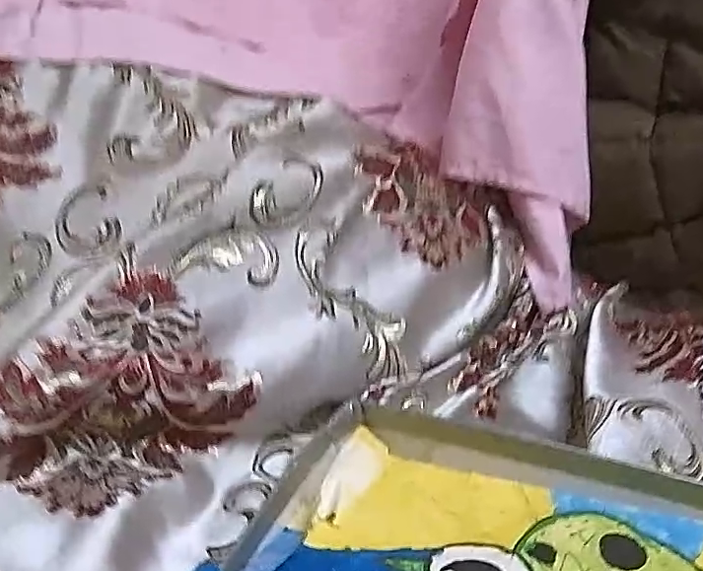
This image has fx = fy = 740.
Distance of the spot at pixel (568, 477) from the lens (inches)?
About 14.6 inches.
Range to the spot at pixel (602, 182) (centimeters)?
Estimated at 64.7 centimeters.
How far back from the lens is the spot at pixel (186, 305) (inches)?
17.6 inches or so.
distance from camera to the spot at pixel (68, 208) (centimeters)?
It's 48.4 centimeters away.
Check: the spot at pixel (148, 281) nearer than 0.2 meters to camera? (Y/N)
N
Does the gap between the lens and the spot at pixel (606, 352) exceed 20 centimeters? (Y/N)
Y
